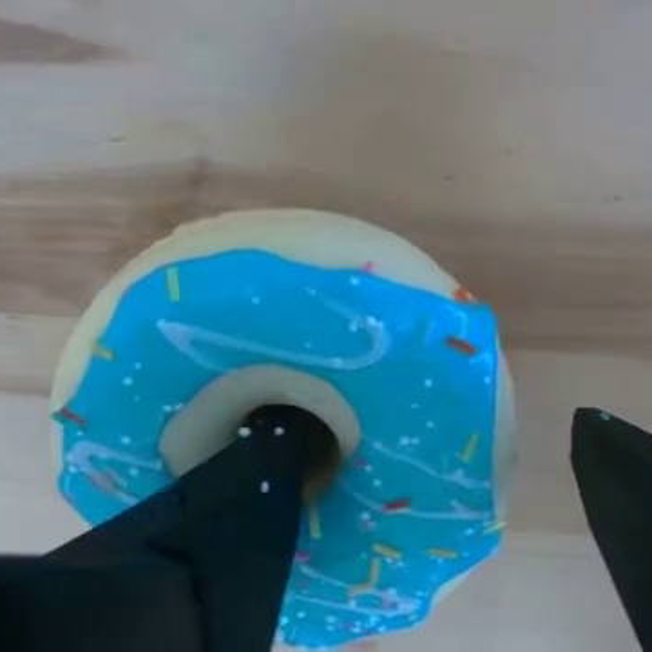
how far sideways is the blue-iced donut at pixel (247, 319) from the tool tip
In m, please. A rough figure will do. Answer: Left 0.03m
